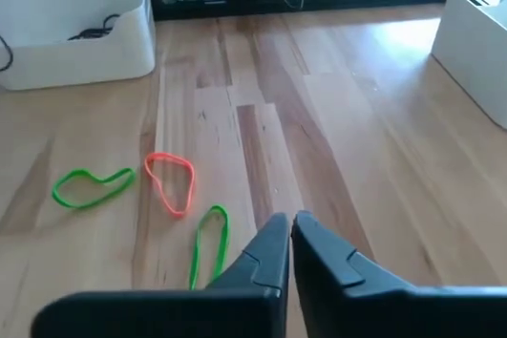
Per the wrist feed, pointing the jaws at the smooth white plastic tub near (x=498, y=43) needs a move up.
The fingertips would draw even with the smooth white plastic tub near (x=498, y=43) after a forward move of 9.6 in.
